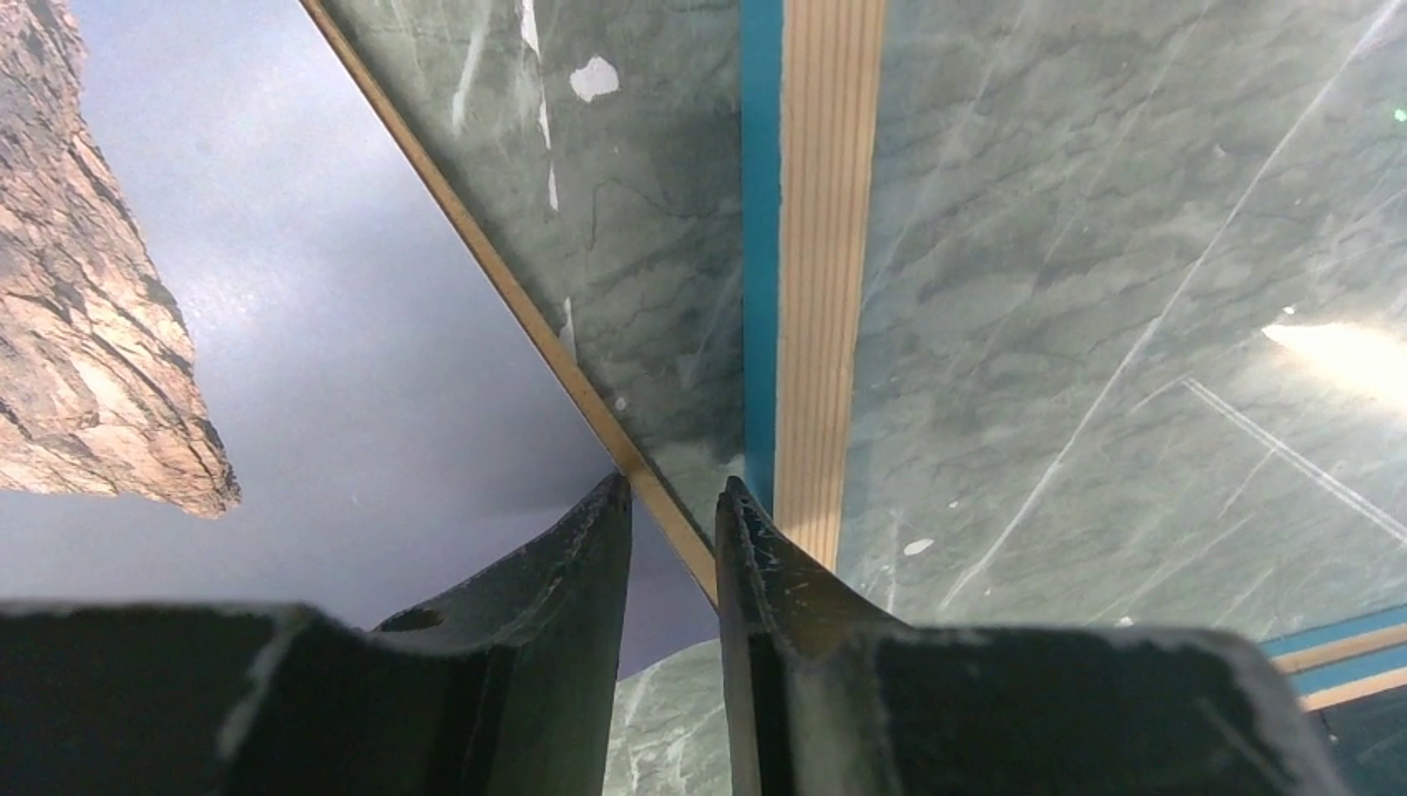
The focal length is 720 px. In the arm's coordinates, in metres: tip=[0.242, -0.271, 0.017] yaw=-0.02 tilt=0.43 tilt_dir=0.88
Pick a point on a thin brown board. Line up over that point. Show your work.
Thin brown board: at (647, 485)
Spot straight below the gripper: (662, 460)
Gap right in the image ≈ -0.004 m
Gap up in the image ≈ -0.005 m
Image right, in the arm's axes = (cos(yaw), sin(yaw)) = (cos(-0.02), sin(-0.02)) = (1.000, -0.020)
Image up, in the arm's axes = (-sin(yaw), cos(yaw)) = (0.020, 1.000)
Move = gap right × image right + gap up × image up = -0.004 × (1.000, -0.020) + (-0.005) × (0.020, 1.000) = (-0.004, -0.005) m
Goal = tip + move = (0.242, -0.271) + (-0.004, -0.005) = (0.238, -0.276) m
Length of the move = √((-0.004)² + (-0.005)²) = 0.006 m
Lined up to begin with (within 0.02 m)? 0.006 < 0.02, so yes
